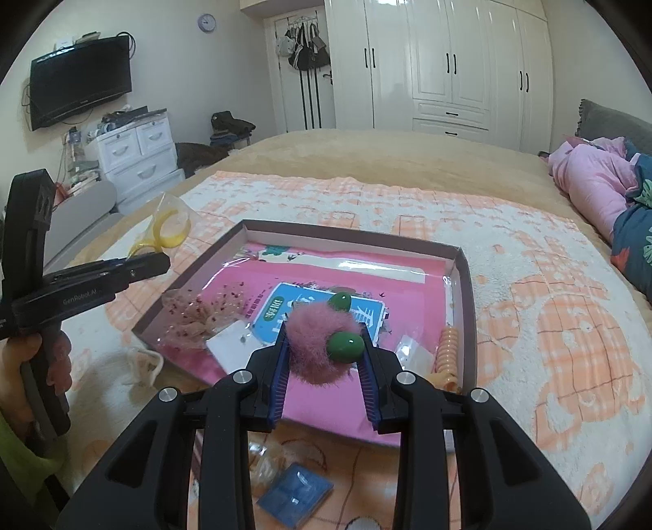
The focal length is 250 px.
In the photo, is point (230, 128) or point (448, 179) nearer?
point (448, 179)

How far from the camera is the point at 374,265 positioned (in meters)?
0.302

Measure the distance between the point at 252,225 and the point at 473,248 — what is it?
0.318m

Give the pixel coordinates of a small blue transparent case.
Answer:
[294, 493]

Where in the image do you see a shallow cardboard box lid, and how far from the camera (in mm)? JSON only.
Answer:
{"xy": [465, 285], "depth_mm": 226}

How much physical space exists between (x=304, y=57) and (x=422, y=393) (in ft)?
10.998

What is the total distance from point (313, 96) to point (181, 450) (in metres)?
3.355

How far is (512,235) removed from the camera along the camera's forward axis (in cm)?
33.5

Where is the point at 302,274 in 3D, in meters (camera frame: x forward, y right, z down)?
(0.301, -0.025, 0.008)

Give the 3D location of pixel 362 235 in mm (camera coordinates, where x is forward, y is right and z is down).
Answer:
(303, 47, -41)

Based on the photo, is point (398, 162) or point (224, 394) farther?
point (398, 162)

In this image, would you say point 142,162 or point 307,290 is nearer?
point 307,290

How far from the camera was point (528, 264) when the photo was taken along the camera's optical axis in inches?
10.62

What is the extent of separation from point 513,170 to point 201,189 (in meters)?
1.104

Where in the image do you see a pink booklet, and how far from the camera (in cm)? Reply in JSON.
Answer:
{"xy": [326, 277], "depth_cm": 29.3}

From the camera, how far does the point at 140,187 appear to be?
44.18 inches

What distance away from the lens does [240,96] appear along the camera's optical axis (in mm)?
2165

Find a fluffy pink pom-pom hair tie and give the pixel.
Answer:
(318, 343)

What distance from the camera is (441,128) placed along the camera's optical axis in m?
1.972

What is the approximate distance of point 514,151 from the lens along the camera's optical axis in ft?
3.584

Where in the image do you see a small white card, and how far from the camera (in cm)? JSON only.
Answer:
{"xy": [232, 347], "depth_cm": 19.4}

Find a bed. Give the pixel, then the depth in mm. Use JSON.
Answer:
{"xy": [387, 151], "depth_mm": 823}

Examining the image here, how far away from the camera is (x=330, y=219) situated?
40.1 cm
